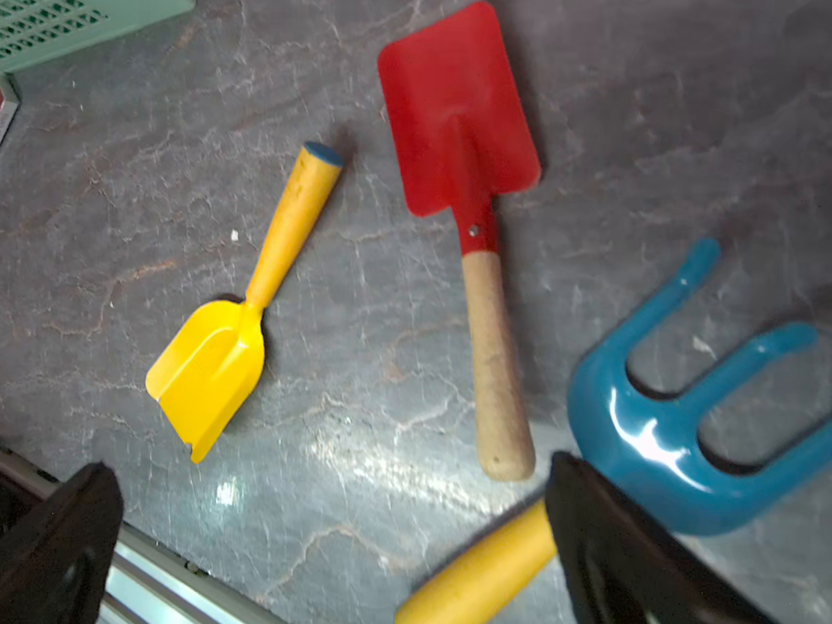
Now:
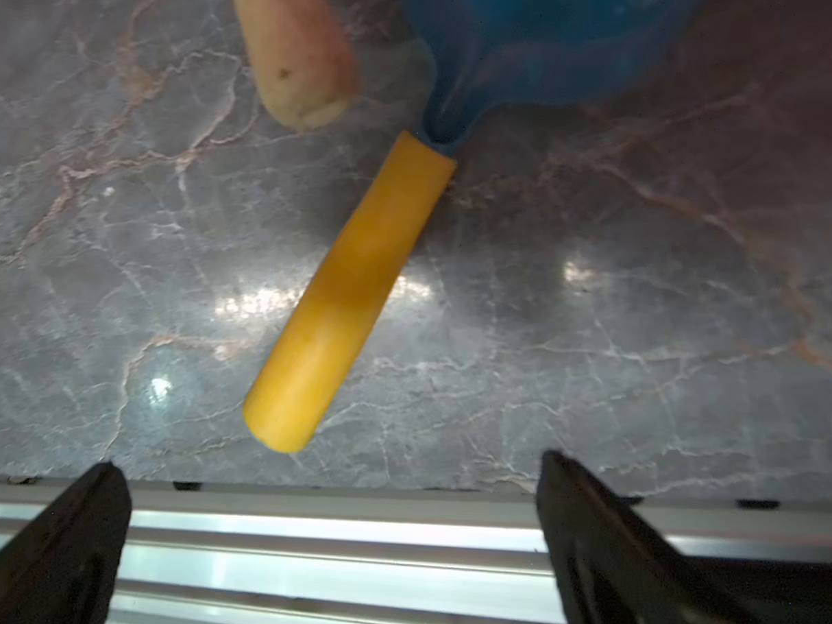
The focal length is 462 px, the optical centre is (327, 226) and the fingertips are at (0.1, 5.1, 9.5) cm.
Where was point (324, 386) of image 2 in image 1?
out of view
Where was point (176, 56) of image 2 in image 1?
[418, 368]
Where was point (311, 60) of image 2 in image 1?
[512, 458]
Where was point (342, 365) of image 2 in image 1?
out of view
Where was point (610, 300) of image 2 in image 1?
out of view
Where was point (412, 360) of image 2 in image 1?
out of view
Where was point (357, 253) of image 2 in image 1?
[504, 556]
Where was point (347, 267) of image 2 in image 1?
[495, 562]
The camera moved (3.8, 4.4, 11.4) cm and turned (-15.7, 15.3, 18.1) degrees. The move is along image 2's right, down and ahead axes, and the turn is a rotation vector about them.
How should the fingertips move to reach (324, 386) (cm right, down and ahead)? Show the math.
Same point in image 1: out of view, so can't triangulate
Depth ≈ 14.0 cm
Right of the camera ≈ -0.1 cm
Down from the camera ≈ 4.5 cm
Offset = (right, down, depth) - fingertips = (-0.1, 4.5, 14.0) - (0.1, 5.1, 9.5) = (-0.2, -0.6, 4.5) cm
If I closed now, would that point be between the fingertips? no
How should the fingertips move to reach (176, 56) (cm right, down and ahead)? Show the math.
Same point in image 1: (418, 368)
Lens distortion: small, but non-square pixels can throw off triangulation
Depth ≈ 14.7 cm
Right of the camera ≈ -4.8 cm
Down from the camera ≈ -5.1 cm
Offset = (right, down, depth) - fingertips = (-4.8, -5.1, 14.7) - (0.1, 5.1, 9.5) = (-4.9, -10.2, 5.2) cm
If I closed now, would that point be between the fingertips? no
